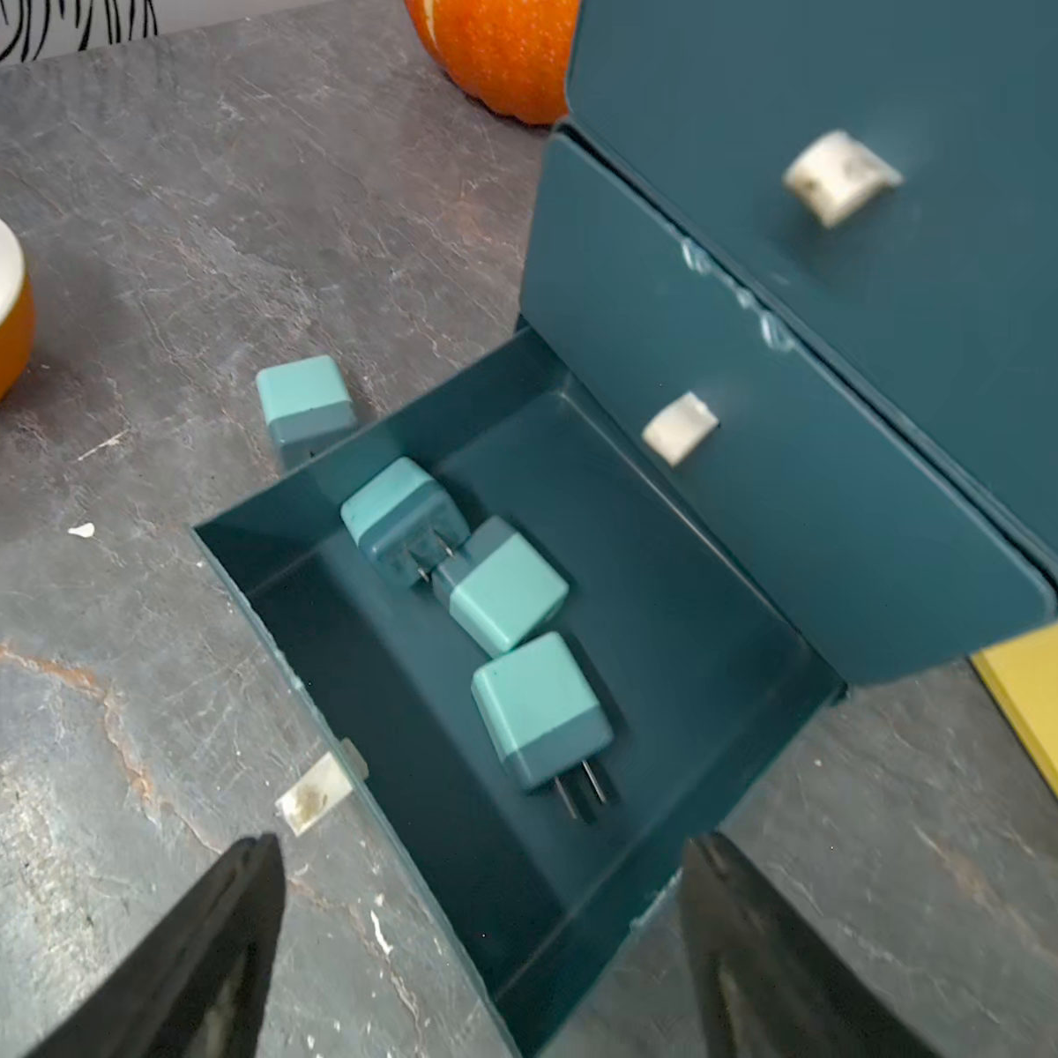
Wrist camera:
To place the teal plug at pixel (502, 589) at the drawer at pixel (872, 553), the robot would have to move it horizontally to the right in the image.
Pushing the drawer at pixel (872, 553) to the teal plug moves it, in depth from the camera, farther
